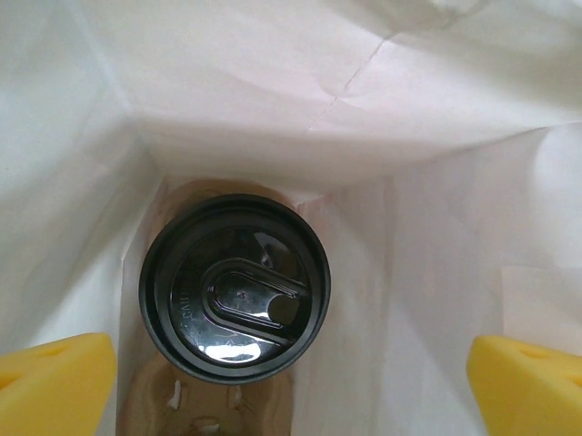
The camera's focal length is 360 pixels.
### From where this photo was taken, how far away is the surface at (15, 371)?
A. 37 mm
B. 70 mm
B

### depth of the surface at (105, 341)
A. 43 mm
B. 189 mm
C. 90 mm
D. 20 mm
C

### Need depth of the surface at (80, 371) from the camera.
A. 120 mm
B. 79 mm
B

### Let me know the depth of the surface at (83, 414).
A. 159 mm
B. 113 mm
C. 81 mm
D. 57 mm
C

